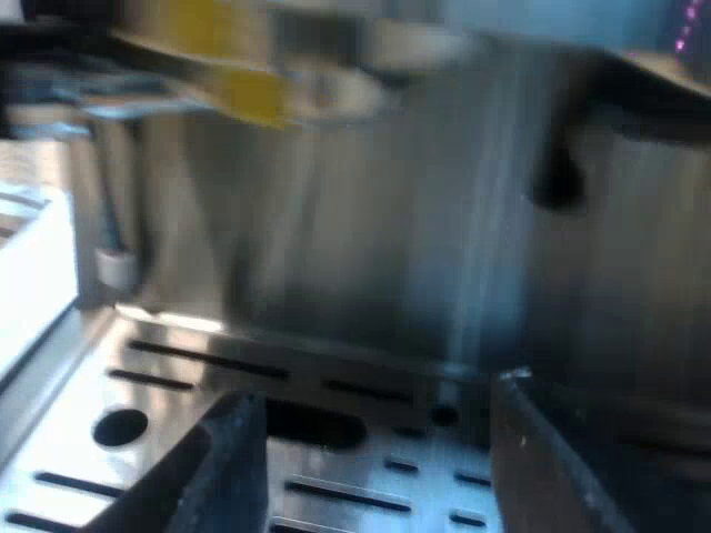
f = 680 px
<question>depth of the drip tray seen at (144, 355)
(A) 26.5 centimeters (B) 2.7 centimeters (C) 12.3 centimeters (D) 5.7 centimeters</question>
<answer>(A)</answer>
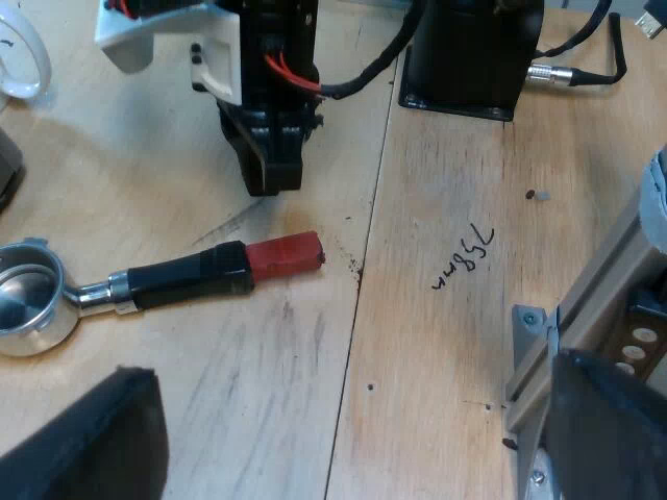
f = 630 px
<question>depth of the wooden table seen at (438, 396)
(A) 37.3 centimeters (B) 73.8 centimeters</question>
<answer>(A)</answer>
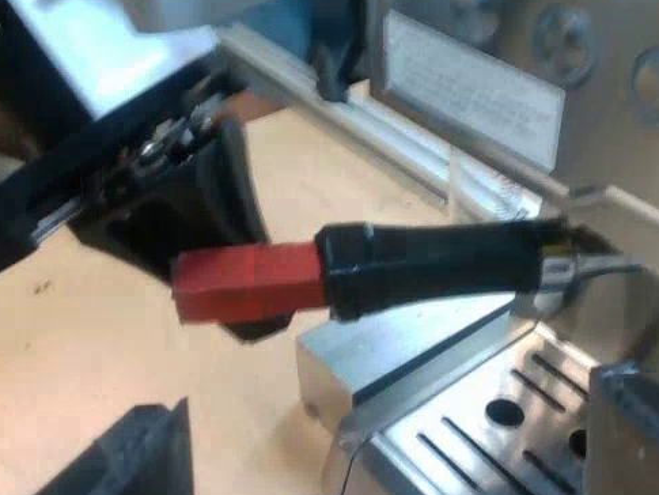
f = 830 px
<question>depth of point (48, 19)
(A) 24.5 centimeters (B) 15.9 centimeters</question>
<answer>(A)</answer>
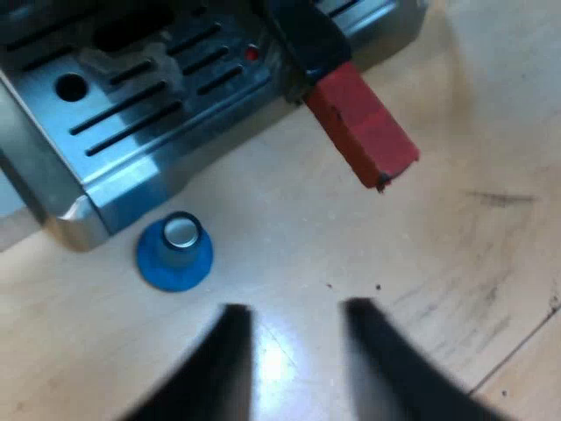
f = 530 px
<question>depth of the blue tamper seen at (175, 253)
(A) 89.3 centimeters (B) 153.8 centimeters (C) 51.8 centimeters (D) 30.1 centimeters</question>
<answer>(D)</answer>
